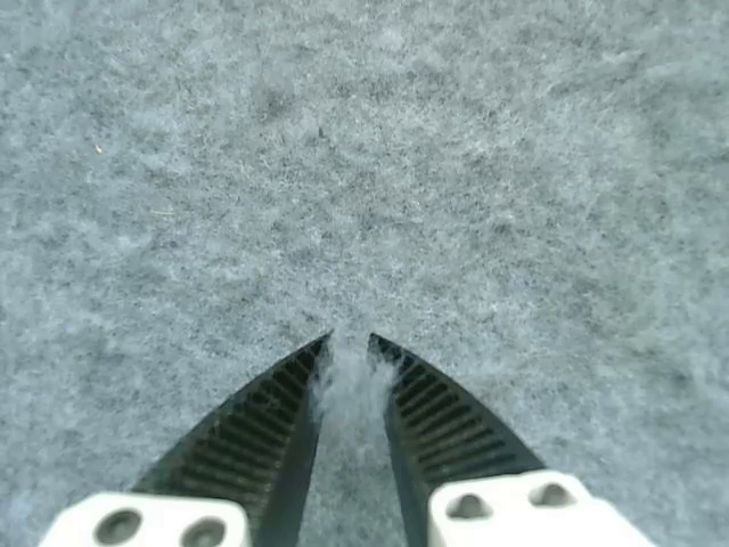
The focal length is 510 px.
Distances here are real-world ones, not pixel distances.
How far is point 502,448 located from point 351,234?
0.241 ft

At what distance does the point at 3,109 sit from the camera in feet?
0.502

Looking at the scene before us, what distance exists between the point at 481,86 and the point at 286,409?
0.105m

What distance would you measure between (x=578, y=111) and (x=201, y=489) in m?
0.135

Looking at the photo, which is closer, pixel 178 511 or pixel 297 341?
pixel 178 511

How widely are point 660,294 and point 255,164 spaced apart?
0.118m

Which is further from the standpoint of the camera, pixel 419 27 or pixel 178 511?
pixel 419 27

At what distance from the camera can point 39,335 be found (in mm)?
144

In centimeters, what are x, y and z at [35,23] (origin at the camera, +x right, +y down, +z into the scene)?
(-10.0, -7.5, 15.6)

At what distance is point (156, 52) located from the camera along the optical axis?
0.505 feet

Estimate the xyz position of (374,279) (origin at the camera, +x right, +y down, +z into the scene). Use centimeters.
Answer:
(0.3, 0.3, 14.3)

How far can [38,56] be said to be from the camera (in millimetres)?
155

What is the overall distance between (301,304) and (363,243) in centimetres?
2.5

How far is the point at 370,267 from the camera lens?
0.472 feet

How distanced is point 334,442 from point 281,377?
0.026 meters

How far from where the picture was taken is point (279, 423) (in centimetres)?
10.2

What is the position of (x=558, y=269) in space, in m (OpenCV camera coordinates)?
(0.054, 0.000, 0.142)

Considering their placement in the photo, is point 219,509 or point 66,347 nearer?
point 219,509

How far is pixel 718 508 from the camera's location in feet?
0.434

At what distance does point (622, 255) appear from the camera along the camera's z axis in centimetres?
14.2

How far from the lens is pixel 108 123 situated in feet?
0.497
